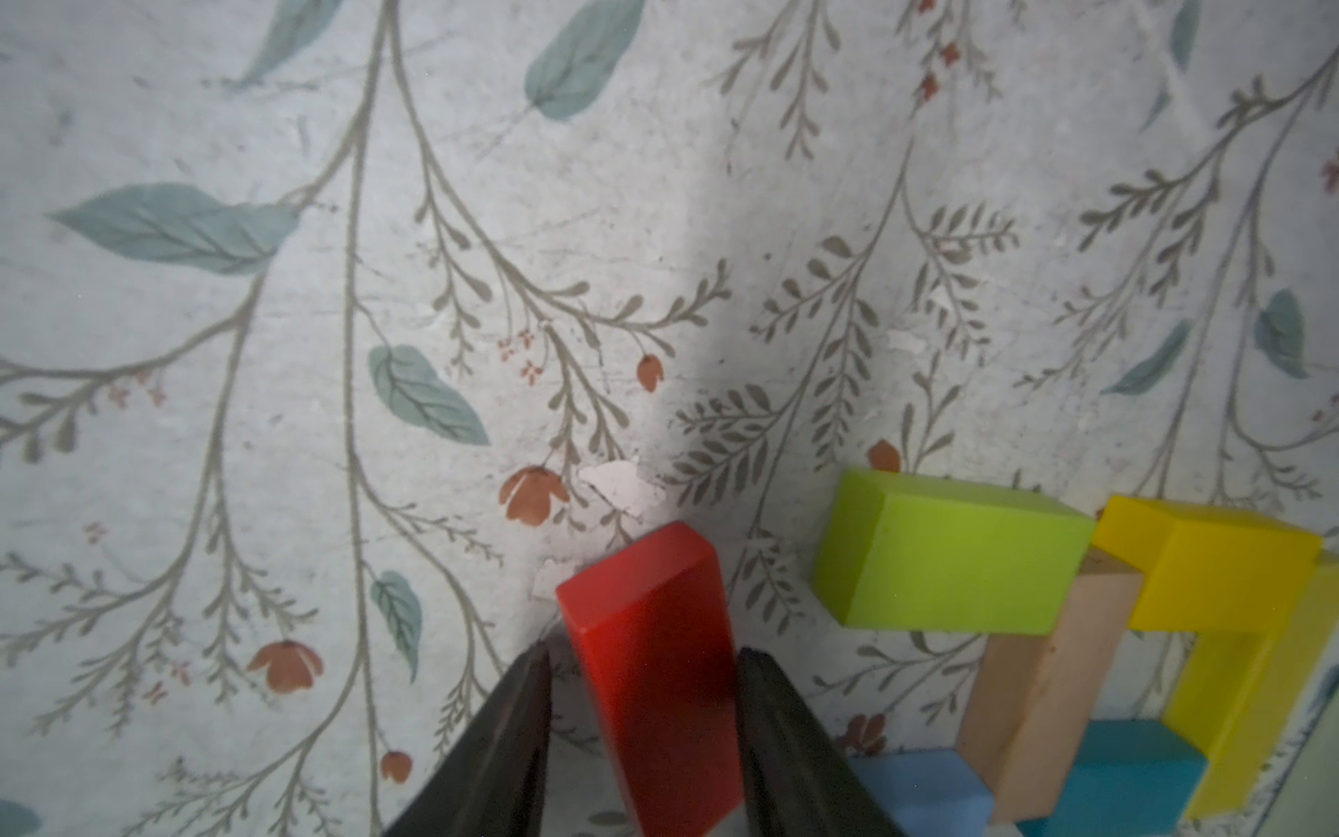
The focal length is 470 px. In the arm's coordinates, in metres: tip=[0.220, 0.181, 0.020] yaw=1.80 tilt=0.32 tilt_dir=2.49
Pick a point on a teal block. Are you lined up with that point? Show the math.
Teal block: at (1137, 771)
Going straight down, the gripper lands at: (652, 678)
Offset right in the image ≈ 0.150 m
Offset up in the image ≈ -0.062 m
Image right, in the arm's axes = (cos(yaw), sin(yaw)) = (cos(1.80), sin(1.80)) = (-0.227, 0.974)
Image up, in the arm's axes = (-sin(yaw), cos(yaw)) = (-0.974, -0.227)
Move = offset right × image right + offset up × image up = 0.150 × (-0.227, 0.974) + (-0.062) × (-0.974, -0.227) = (0.026, 0.160) m
New position = tip + move = (0.220, 0.181) + (0.026, 0.160) = (0.246, 0.341) m
Length of the move = √(0.026² + 0.160²) = 0.162 m
Lined up (within 0.02 m)? 0.162 ≥ 0.02, so no
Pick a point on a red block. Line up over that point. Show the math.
Red block: at (644, 605)
Going straight down, the gripper lands at: (652, 678)
Offset right in the image ≈ -0.003 m
Offset up in the image ≈ 0.020 m
Image right, in the arm's axes = (cos(yaw), sin(yaw)) = (cos(1.80), sin(1.80)) = (-0.227, 0.974)
Image up, in the arm's axes = (-sin(yaw), cos(yaw)) = (-0.974, -0.227)
Move = offset right × image right + offset up × image up = -0.003 × (-0.227, 0.974) + 0.020 × (-0.974, -0.227) = (-0.019, -0.007) m
New position = tip + move = (0.220, 0.181) + (-0.019, -0.007) = (0.201, 0.174) m
Length of the move = √((-0.019)² + (-0.007)²) = 0.02025 m
Lined up already (within 0.02 m)? 0.02025 ≥ 0.02, so no
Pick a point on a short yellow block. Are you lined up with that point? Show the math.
Short yellow block: at (1201, 550)
Going straight down, the gripper lands at: (652, 678)
Offset right in the image ≈ 0.144 m
Offset up in the image ≈ 0.010 m
Image right, in the arm's axes = (cos(yaw), sin(yaw)) = (cos(1.80), sin(1.80)) = (-0.227, 0.974)
Image up, in the arm's axes = (-sin(yaw), cos(yaw)) = (-0.974, -0.227)
Move = offset right × image right + offset up × image up = 0.144 × (-0.227, 0.974) + 0.010 × (-0.974, -0.227) = (-0.042, 0.138) m
New position = tip + move = (0.220, 0.181) + (-0.042, 0.138) = (0.178, 0.319) m
Length of the move = √((-0.042)² + 0.138²) = 0.144 m
Lined up (within 0.02 m)? 0.144 ≥ 0.02, so no
